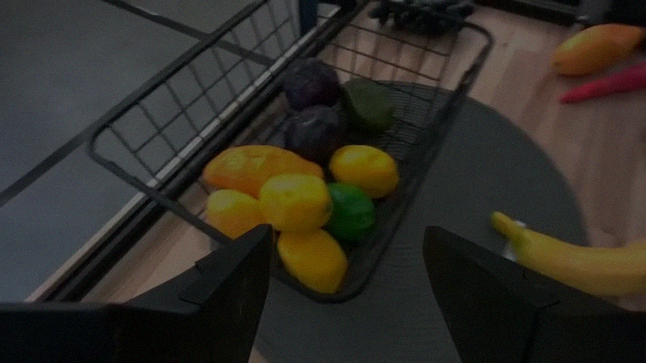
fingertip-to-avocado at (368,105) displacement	right 39 millimeters, up 13 millimeters and forward 285 millimeters
